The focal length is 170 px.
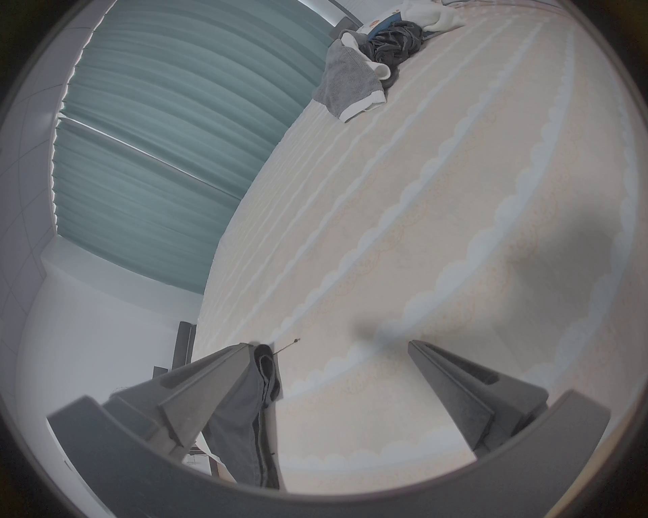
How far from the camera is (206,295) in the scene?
93.4 cm

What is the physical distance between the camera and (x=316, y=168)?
0.31 metres

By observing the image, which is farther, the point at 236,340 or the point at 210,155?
the point at 210,155

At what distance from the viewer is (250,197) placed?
85.5cm

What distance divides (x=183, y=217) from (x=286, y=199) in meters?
1.77

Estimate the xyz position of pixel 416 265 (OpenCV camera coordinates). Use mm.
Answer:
(65, 4, 114)

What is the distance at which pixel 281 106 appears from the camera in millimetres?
1090

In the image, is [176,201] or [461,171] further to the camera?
[176,201]

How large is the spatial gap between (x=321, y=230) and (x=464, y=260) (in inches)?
6.30

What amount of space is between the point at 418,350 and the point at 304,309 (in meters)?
0.13

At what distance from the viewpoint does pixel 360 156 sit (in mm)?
212

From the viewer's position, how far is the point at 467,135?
0.10m

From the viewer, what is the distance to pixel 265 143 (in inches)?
49.85

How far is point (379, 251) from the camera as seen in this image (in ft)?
0.47

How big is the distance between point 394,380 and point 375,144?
250 mm

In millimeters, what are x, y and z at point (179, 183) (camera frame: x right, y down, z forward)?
(-1317, -695, 1239)

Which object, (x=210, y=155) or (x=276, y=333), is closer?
(x=276, y=333)

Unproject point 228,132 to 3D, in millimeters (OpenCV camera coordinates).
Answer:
(-767, -1026, 1114)

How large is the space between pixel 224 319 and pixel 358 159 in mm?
491

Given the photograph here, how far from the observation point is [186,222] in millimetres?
1509

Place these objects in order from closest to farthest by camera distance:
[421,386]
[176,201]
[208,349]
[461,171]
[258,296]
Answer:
[421,386] → [461,171] → [258,296] → [208,349] → [176,201]

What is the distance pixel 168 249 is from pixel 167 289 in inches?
26.17

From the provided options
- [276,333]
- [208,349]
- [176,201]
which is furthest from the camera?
[176,201]
